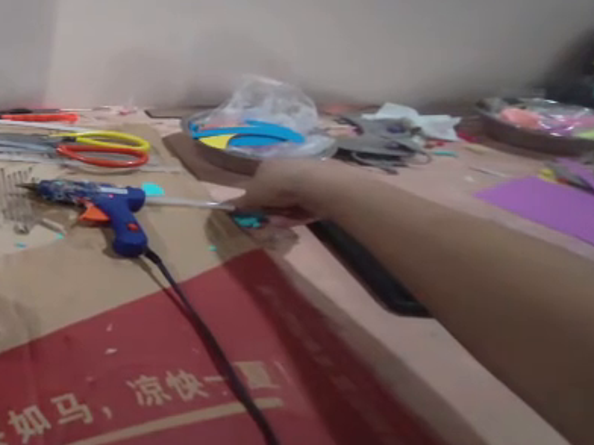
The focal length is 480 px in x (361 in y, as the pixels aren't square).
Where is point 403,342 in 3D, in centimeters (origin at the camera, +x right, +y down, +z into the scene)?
(6.0, 10.7, 46.0)

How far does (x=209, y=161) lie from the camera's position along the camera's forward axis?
2.057 ft

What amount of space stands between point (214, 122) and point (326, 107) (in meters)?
0.314

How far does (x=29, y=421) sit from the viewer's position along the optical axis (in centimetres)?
26.2

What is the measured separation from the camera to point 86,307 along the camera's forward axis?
35.1 cm

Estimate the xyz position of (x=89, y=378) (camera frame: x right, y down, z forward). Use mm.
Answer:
(-111, 131, 305)

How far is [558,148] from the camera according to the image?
0.938 metres

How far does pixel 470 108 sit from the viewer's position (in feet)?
3.087

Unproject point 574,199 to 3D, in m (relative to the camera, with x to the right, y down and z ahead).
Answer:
(0.266, -0.047, 0.797)

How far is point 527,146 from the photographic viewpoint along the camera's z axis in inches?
36.44

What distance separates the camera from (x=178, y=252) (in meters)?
0.442

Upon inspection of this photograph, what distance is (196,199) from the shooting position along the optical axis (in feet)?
1.709

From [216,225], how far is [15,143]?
254 mm

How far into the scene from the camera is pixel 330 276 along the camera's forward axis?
50.2cm
